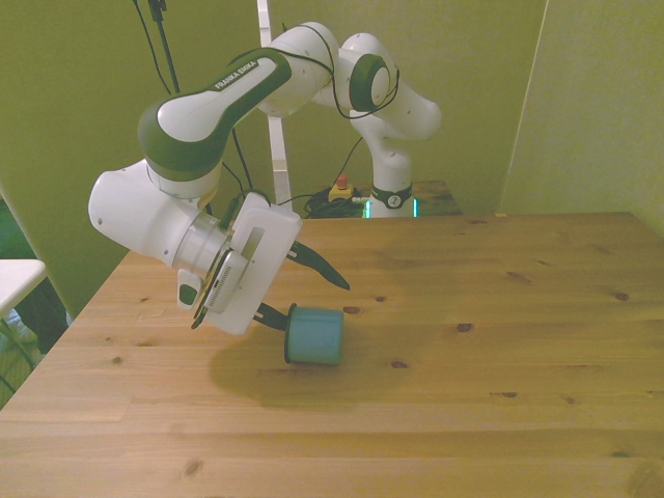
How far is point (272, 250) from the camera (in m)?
0.532
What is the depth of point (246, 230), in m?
0.522
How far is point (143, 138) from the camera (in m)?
0.466
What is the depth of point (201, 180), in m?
0.512
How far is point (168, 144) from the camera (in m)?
0.457
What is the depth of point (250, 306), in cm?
56.7
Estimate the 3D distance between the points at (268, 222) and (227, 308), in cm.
14.4
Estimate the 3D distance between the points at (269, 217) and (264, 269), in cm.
7.4
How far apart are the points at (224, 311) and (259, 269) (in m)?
0.087
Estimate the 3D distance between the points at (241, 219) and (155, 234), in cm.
10.6
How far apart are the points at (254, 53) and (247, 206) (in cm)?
23.2
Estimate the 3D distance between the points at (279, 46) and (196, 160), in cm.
29.2
